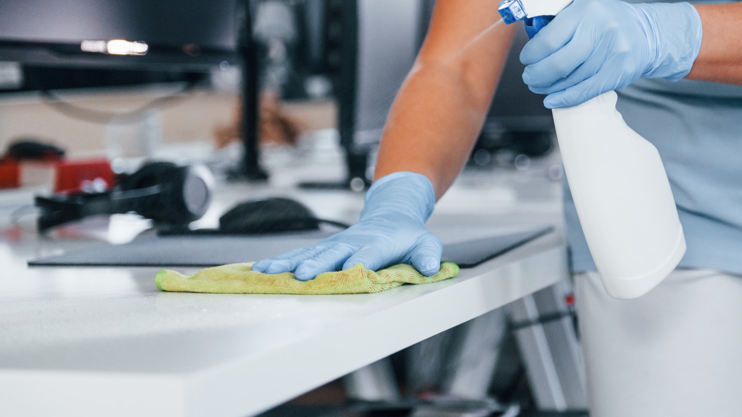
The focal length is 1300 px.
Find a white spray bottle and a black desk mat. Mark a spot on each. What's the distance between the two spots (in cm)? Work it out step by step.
White spray bottle: pixel (605, 165), depth ≈ 107.6 cm
Black desk mat: pixel (256, 249), depth ≈ 127.0 cm
Offset in the image plane ≈ 33.4 cm
Depth offset = 127.0 − 107.6 = 19.4 cm
Distance = √(offset in the image plane² + depth offset²) = √(33.4² + 19.4²) = 38.6 cm
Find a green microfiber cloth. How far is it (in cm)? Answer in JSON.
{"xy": [291, 286], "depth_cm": 104.2}
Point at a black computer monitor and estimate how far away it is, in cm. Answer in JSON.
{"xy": [372, 32], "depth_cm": 209.6}
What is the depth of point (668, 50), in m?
1.114
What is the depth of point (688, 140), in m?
1.300
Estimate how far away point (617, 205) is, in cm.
108.3
